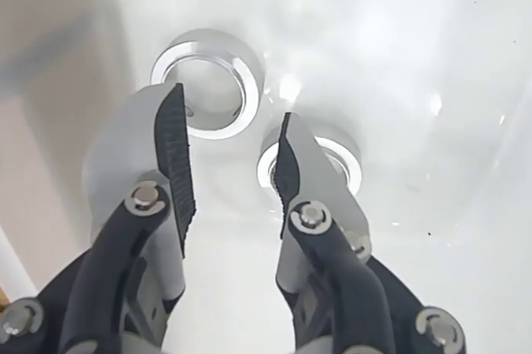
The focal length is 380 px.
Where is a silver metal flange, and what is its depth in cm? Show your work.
Location: (218, 49)
Edges: (179, 37), (247, 126)
Apparent size = sqrt((247 - 179)^2 + (126 - 37)^2) = 112 px
Real size: about 4.9 cm
Depth = focal length * real size / apparent size = 380 * 4.9 / 112 = 16.6 cm
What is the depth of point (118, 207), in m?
0.088
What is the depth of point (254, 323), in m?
0.285
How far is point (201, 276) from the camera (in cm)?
26.1
